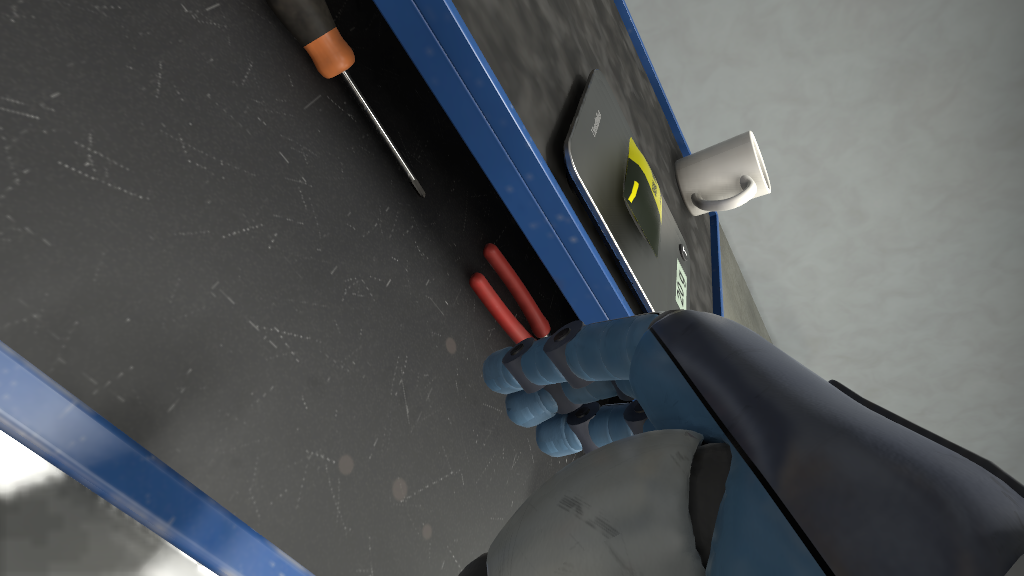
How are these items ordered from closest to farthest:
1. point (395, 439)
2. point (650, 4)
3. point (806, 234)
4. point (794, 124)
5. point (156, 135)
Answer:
point (156, 135) → point (395, 439) → point (650, 4) → point (794, 124) → point (806, 234)

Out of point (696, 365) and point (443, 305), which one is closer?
point (696, 365)

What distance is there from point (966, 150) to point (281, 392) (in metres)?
7.133

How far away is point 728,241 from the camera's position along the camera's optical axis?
6885mm

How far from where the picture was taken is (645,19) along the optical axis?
5.556m

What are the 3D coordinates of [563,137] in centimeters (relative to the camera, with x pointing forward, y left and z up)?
(43.0, -3.8, 11.2)

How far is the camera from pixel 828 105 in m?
5.663

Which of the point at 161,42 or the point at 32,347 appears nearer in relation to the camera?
the point at 32,347

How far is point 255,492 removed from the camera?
0.271m

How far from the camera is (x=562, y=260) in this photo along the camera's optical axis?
15.78 inches

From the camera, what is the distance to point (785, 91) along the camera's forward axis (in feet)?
18.613

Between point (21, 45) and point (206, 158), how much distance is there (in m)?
0.081

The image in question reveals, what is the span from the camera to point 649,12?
550.9 centimetres

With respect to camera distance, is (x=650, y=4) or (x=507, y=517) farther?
(x=650, y=4)

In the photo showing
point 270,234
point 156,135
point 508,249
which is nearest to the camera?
point 156,135

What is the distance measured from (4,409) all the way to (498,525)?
1.082 ft

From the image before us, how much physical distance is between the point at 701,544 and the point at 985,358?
358.71 inches

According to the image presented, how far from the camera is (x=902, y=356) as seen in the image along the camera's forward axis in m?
7.353

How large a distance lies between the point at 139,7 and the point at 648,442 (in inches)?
13.09

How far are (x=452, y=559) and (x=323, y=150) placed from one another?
0.895 feet

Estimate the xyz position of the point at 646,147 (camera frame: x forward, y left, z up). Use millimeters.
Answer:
(640, -148, 155)

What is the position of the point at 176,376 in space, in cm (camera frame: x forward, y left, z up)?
(25.5, 14.8, -3.9)

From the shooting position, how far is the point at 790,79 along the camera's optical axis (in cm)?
559.4
